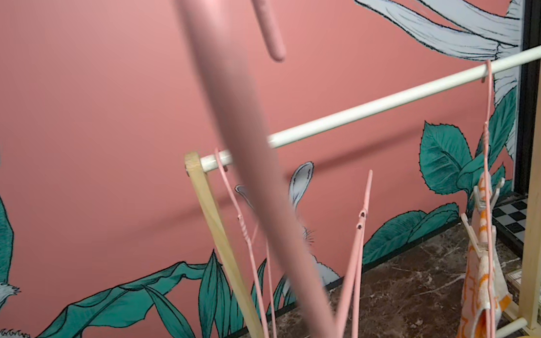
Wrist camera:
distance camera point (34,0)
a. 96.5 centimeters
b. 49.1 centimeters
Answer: b.
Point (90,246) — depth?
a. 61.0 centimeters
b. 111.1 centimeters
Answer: a.
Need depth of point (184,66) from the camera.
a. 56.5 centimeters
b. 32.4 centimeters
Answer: a.
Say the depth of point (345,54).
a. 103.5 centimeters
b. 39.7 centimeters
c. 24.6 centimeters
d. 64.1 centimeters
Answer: d.
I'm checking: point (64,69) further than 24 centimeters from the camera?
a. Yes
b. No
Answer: a.
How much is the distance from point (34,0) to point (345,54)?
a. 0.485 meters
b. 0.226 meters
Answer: a.
